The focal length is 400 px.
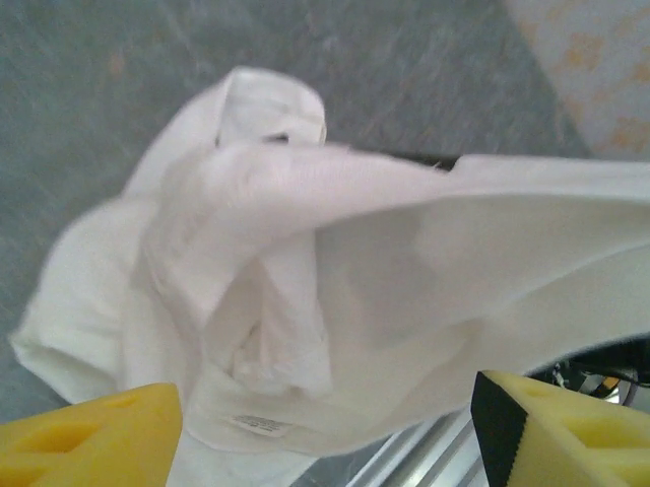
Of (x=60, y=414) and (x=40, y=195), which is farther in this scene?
(x=40, y=195)

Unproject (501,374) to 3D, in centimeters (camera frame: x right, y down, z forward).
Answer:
(3.9, 2.8, 8.6)

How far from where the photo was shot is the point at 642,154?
22.98 inches

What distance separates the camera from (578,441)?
2.40 inches

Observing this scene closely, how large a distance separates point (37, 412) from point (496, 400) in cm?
25.0

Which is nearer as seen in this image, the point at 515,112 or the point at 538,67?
the point at 515,112

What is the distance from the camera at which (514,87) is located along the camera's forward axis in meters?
0.54

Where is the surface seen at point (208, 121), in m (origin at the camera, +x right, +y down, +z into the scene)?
(-0.083, -0.092, 0.297)

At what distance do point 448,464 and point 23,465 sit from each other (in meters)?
0.35

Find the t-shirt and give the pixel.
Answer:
(306, 255)

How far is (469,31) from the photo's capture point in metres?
0.52

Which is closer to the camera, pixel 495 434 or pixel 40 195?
pixel 495 434

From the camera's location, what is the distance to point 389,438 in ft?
1.04

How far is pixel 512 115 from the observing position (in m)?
0.52

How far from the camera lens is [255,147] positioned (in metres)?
0.14

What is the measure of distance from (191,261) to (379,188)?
0.242ft

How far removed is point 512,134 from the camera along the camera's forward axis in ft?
1.66

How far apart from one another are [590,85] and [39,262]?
0.72 metres
